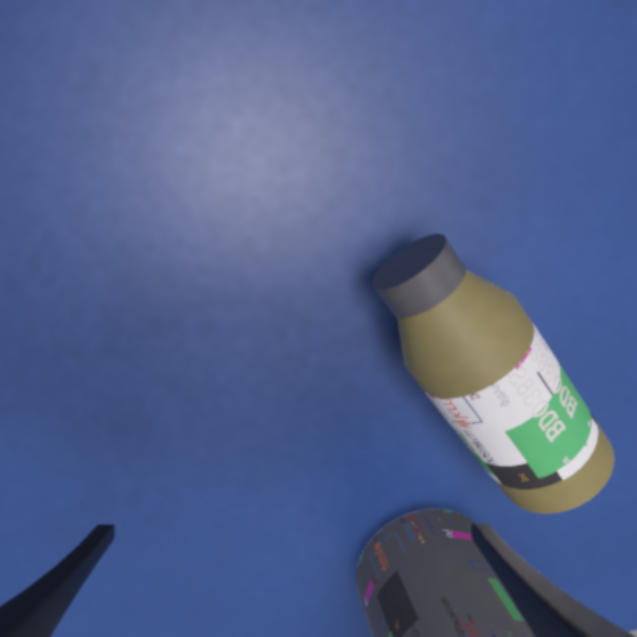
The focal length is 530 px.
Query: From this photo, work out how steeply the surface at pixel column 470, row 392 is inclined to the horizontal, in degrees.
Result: 31
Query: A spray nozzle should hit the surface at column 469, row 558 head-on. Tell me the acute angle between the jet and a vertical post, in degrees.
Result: 90
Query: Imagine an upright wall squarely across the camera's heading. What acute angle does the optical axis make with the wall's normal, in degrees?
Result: 70
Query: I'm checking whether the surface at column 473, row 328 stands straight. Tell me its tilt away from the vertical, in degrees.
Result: 65
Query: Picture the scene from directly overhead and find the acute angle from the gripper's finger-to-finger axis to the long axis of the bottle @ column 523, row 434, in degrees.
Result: 52
